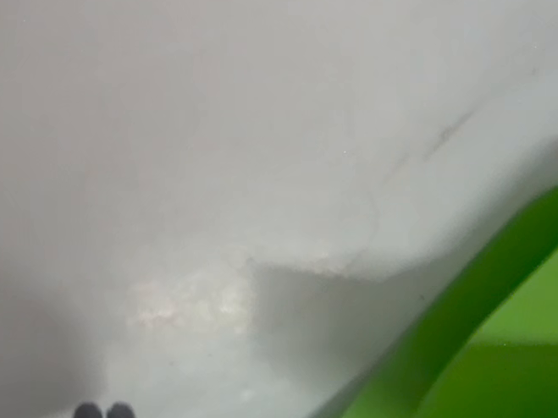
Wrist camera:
### Looking at this photo, what's the depth of the spot at (416, 107)?
11.6 centimeters

### The spot at (332, 42) is how far from the camera?
10.4 centimeters

### the camera and the spot at (128, 244) more than 20 centimeters apart? Return a boolean.
False

